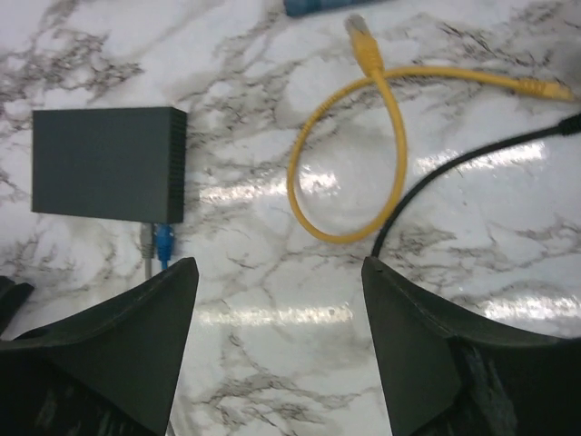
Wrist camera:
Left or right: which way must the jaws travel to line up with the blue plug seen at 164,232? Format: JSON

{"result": "left"}

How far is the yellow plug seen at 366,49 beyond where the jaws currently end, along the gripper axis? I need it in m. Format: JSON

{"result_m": 0.177}

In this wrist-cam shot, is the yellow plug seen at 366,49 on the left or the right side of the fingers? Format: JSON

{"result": "right"}

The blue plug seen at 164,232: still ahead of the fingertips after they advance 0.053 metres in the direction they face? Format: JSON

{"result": true}

